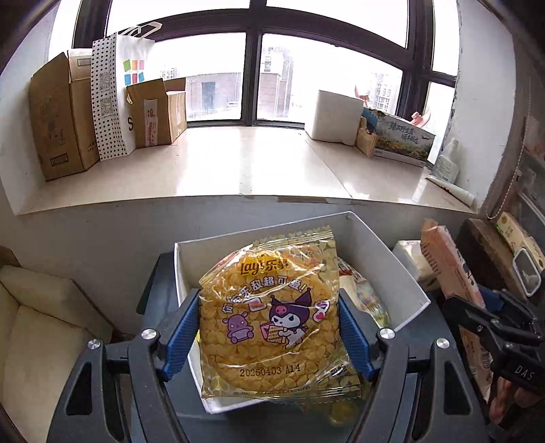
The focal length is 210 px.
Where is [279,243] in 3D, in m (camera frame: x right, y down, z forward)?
(0.007, 0.004, 0.125)

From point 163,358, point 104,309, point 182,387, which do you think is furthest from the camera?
point 104,309

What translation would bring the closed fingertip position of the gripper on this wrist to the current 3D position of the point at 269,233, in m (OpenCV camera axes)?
(0.002, -0.038, 0.174)

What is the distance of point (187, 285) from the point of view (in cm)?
28.0

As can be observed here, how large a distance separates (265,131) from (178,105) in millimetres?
326

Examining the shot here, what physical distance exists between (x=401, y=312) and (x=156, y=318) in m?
0.387

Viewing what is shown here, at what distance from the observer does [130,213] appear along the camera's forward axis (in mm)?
328

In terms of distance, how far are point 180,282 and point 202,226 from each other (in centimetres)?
16.1

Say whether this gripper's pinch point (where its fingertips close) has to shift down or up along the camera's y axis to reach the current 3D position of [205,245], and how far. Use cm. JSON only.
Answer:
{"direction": "up", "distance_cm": 2.3}

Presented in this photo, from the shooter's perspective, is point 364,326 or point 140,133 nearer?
point 364,326

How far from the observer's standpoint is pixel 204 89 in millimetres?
650

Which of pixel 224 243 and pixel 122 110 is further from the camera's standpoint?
pixel 122 110

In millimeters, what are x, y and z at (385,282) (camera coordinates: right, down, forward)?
(183, 72, 289)

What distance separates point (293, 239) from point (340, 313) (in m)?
0.052

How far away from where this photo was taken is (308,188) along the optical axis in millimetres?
375

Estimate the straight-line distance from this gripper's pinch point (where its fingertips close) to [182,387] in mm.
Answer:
227

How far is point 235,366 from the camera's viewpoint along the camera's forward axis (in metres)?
0.092

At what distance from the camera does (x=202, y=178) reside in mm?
375

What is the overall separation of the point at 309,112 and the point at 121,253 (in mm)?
730

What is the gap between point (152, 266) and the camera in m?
0.421

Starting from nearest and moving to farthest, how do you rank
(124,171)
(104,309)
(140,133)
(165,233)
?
(165,233)
(124,171)
(140,133)
(104,309)

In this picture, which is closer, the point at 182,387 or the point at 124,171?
the point at 182,387

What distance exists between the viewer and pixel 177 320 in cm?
8.6

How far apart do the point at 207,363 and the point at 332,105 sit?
2.362 feet

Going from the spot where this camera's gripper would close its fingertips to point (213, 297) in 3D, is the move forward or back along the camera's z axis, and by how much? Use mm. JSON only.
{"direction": "back", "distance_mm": 24}

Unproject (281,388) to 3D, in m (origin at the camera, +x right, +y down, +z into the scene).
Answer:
(0.006, 0.076, 0.084)

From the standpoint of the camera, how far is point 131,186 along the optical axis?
347 mm
